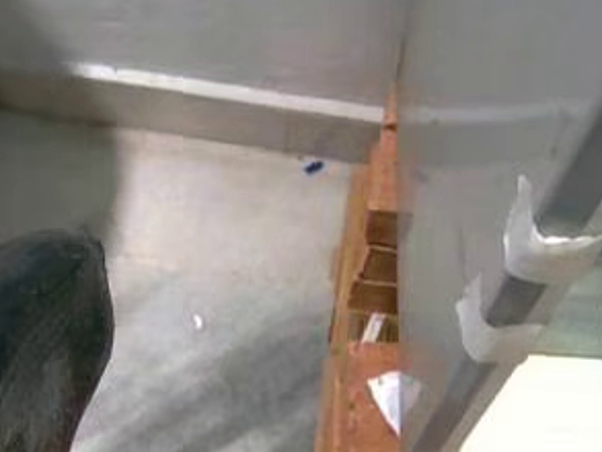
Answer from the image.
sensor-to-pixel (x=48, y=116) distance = 38.1 inches
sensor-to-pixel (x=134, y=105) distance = 36.8 inches
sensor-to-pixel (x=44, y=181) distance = 36.6 inches
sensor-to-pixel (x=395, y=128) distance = 31.2 inches
